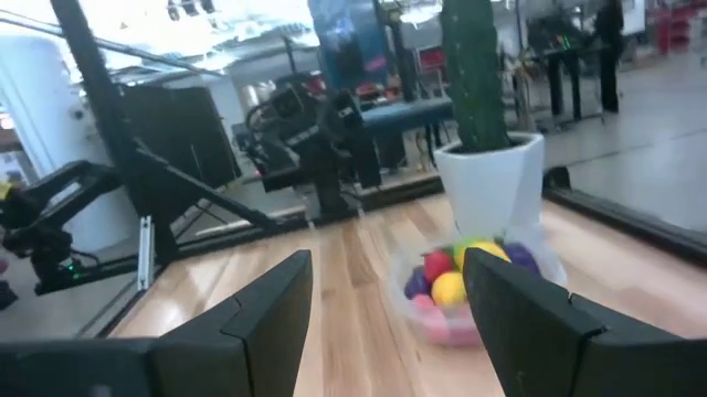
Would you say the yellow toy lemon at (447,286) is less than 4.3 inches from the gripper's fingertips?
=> no
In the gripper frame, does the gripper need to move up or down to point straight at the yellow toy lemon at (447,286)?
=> down
